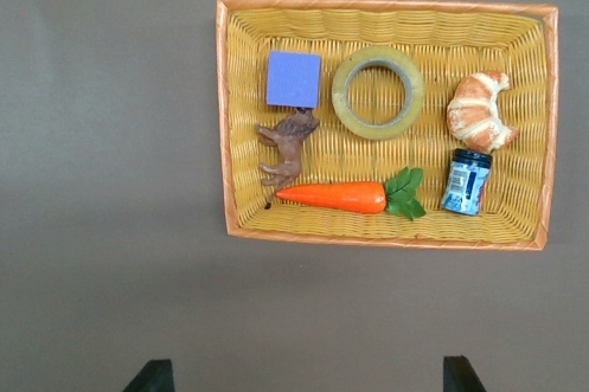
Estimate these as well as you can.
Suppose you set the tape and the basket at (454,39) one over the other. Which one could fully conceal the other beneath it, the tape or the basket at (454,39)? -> the basket
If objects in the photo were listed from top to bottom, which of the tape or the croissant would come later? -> the croissant
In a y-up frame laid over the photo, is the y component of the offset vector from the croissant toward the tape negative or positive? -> positive
